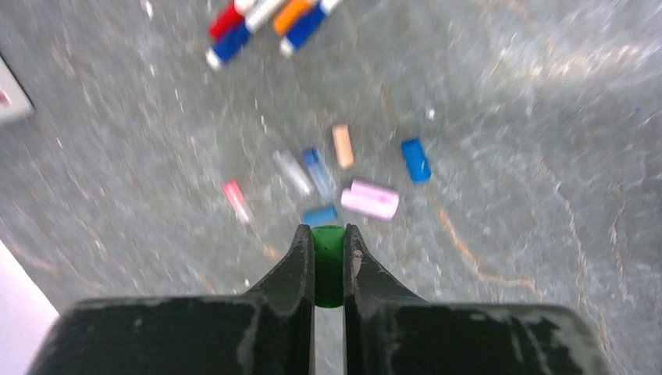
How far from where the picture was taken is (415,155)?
247 millimetres

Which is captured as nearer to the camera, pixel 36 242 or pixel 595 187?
pixel 595 187

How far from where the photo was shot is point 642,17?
0.640 feet

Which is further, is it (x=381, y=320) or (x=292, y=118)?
(x=292, y=118)

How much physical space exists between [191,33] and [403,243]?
24.1 cm

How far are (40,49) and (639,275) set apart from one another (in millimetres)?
532

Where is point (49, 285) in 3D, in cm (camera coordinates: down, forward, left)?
(12.9, 44.5, 38.2)

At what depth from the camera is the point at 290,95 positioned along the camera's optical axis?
0.854 ft

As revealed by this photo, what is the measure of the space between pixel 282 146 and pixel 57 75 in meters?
0.214

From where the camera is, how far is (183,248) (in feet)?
1.183

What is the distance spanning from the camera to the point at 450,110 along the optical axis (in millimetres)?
240

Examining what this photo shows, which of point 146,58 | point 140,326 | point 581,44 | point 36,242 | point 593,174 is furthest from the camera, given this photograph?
point 36,242

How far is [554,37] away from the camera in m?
0.208

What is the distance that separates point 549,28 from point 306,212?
0.222 meters

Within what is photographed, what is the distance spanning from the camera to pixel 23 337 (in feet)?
1.488

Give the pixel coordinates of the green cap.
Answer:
(329,269)

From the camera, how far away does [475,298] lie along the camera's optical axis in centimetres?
30.9

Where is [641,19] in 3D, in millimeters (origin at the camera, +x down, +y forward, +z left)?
(-98, 195, -178)
